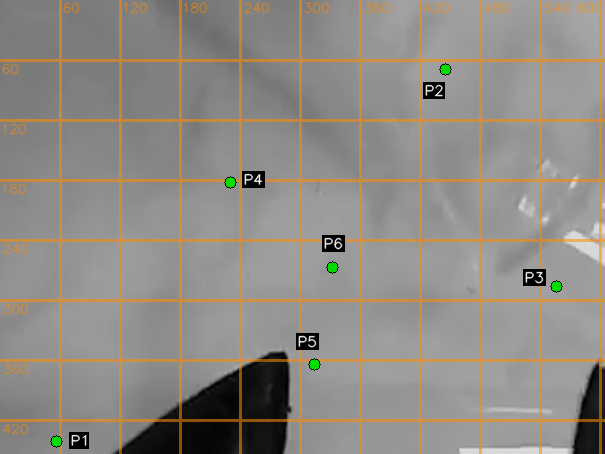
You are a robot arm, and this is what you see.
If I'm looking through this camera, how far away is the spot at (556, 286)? About 7.1 inches
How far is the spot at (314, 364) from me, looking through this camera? About 7.2 inches
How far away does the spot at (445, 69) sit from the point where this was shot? About 7.1 inches
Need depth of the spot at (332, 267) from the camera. About 7.2 inches
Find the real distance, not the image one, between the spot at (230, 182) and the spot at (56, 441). About 2.6 inches
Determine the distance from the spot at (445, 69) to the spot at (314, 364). About 2.7 inches
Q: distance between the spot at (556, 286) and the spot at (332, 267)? About 1.9 inches
